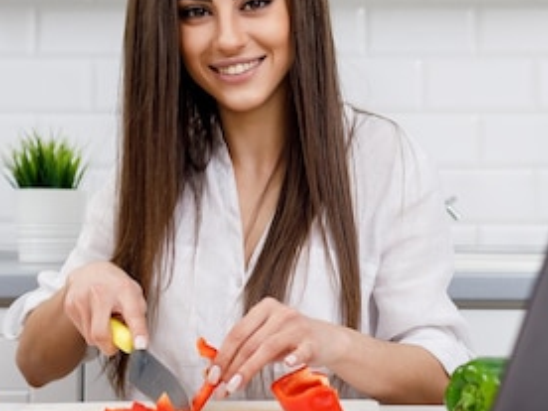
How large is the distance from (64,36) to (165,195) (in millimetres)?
1096

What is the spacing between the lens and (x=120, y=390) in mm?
1899

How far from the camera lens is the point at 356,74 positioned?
2765 mm

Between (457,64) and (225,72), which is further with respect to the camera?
(457,64)

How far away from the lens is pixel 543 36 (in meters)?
2.72

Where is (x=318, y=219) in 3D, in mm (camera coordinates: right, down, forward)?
(63, 20, 1825)

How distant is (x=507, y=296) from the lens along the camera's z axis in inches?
83.4

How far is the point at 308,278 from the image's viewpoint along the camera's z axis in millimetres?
1814

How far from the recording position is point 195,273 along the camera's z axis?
1.84 m

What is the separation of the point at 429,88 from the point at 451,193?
0.23m

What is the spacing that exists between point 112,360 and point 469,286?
23.9 inches

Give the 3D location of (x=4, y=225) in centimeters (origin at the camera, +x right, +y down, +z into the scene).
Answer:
(-57, 4, 282)

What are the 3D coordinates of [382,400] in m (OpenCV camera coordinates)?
(0.13, 0.24, 1.56)

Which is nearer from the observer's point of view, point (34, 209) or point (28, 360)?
point (28, 360)

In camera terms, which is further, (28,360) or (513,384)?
(28,360)

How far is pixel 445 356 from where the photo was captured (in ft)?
5.55

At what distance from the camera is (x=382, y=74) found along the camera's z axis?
276 cm

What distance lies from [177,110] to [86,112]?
39.1 inches

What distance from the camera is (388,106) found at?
9.06ft

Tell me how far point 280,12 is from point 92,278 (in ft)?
1.91

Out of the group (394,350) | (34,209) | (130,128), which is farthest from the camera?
(34,209)

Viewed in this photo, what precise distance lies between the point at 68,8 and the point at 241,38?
1.13 meters

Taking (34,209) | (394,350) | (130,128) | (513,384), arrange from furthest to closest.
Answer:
(34,209)
(130,128)
(394,350)
(513,384)
